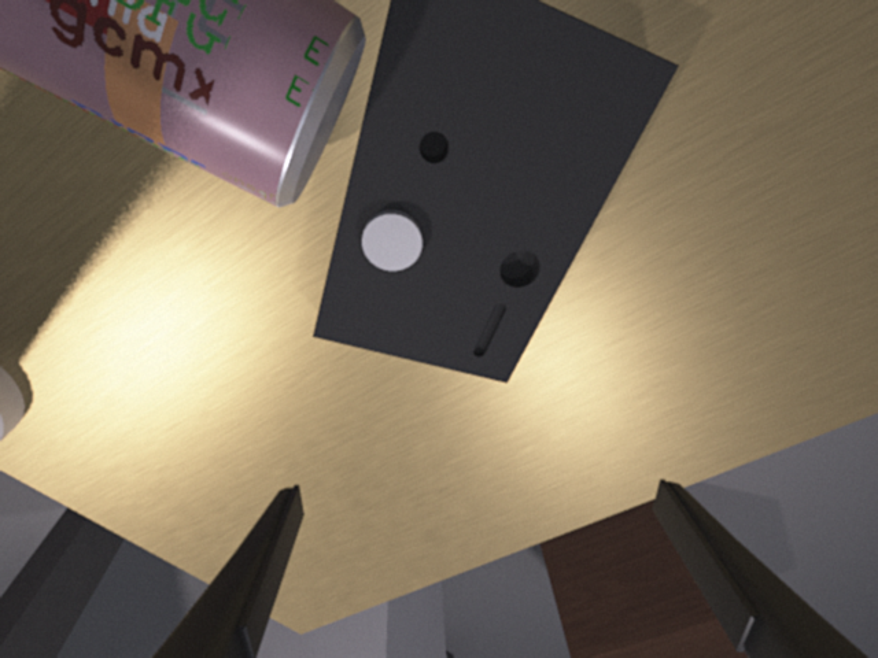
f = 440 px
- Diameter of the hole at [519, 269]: 2 cm
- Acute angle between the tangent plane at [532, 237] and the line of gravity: 90°
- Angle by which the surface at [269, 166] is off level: 23°
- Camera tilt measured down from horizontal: 57°
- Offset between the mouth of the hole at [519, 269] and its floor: 1 cm
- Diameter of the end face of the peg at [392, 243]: 3 cm
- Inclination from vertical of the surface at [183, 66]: 90°
